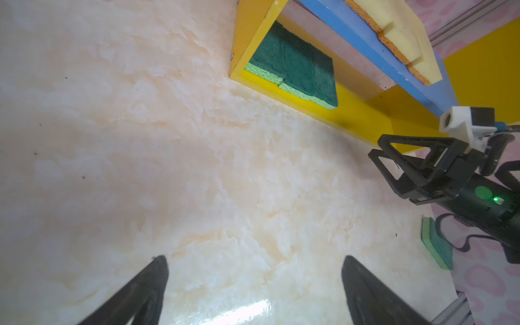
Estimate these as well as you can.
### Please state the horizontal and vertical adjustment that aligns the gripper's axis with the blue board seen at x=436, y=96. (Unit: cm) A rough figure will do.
Right by 34cm / up by 4cm

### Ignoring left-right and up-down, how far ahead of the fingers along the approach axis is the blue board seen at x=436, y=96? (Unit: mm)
About 279mm

